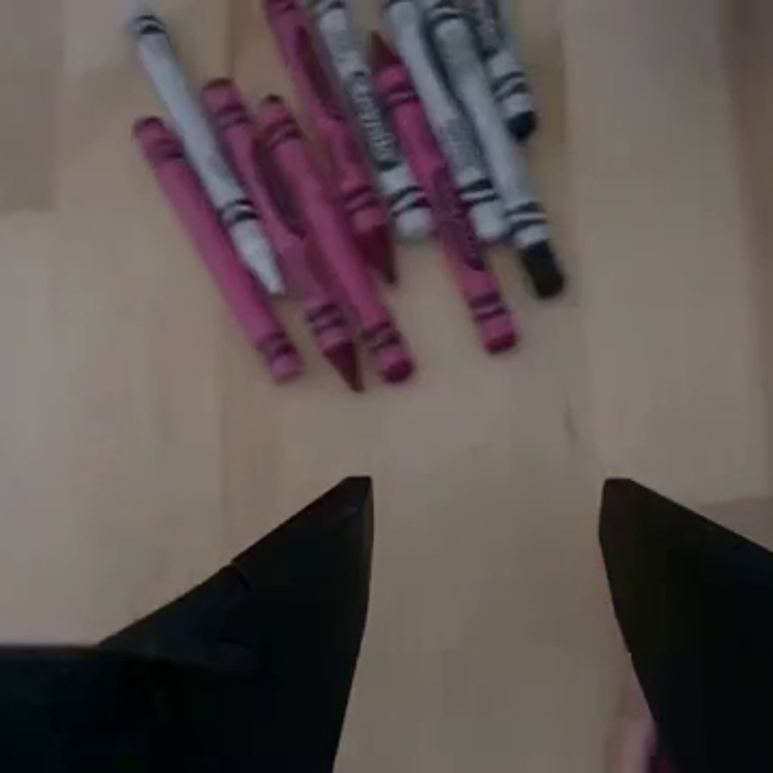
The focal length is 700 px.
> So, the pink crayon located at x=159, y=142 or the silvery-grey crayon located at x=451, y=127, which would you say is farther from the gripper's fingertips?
pink crayon
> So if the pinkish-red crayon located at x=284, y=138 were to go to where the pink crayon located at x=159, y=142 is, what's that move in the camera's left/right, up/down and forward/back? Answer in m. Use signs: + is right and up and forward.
[-0.033, -0.001, +0.001]
